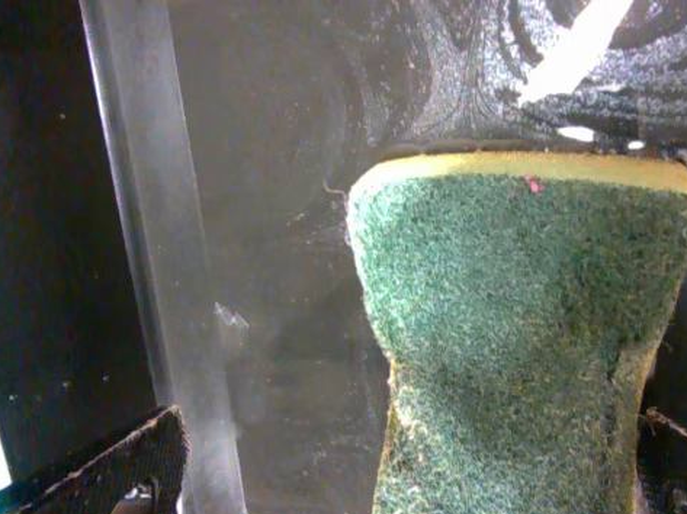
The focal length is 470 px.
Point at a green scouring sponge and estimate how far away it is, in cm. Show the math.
Position in the image: (525, 247)
Endpoints: (377, 336), (660, 338)
Span in the image = sqrt((660 - 377)^2 + (338 - 336)^2) = 283 px
Real span ≈ 4.8 cm
Distance from the camera = focal length * real span / span in the image = 470 * 4.8 / 283 = 8.0 cm
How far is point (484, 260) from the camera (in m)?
0.08
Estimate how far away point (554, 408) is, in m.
0.08
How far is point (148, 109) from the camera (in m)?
0.12
